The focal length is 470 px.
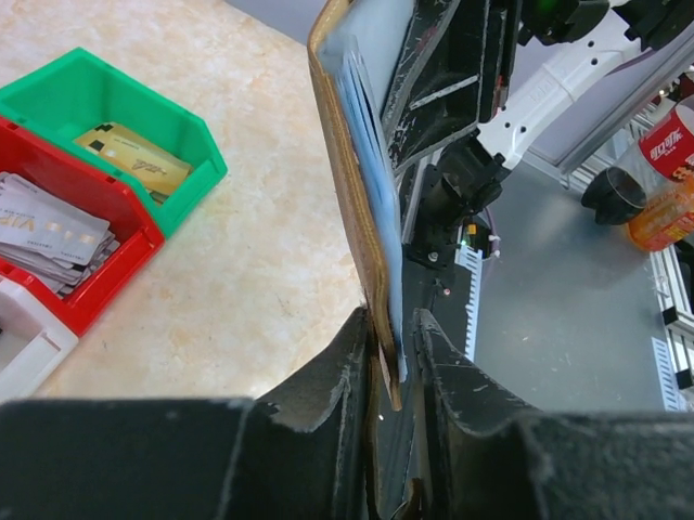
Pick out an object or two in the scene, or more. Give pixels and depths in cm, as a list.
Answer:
- white bin [2,358]: 39.7 cm

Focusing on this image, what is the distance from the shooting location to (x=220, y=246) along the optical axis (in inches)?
20.94

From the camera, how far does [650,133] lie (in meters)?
0.735

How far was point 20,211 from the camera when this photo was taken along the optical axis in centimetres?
44.0

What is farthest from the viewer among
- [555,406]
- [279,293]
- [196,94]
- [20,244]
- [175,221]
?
[196,94]

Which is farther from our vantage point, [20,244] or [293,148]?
[293,148]

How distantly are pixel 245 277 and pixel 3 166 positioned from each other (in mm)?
239

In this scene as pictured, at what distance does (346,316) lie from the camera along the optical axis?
54.3 centimetres

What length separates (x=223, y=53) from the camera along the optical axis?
705 millimetres

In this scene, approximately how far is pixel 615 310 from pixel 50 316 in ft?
2.493

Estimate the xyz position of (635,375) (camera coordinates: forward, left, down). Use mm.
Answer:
(671, -440, 176)

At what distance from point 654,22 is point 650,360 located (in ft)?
1.674

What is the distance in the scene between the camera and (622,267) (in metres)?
0.809

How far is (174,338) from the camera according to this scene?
0.460 m

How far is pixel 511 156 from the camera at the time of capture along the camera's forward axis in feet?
1.766

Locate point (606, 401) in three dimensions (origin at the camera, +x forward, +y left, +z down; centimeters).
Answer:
(61.9, -36.2, 19.8)

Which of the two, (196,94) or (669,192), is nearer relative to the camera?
(196,94)
